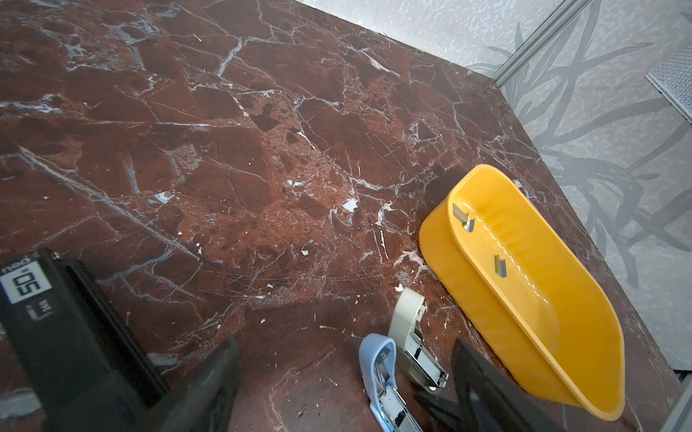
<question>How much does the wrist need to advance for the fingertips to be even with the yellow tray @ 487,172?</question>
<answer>23.9 cm</answer>
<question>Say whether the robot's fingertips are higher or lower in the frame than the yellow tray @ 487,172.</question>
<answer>Lower</answer>
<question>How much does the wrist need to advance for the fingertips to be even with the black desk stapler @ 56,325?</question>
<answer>2.1 cm</answer>
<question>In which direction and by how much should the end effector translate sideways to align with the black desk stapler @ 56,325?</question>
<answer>Left by 13.6 cm</answer>
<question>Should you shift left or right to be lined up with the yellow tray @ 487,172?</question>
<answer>Right</answer>
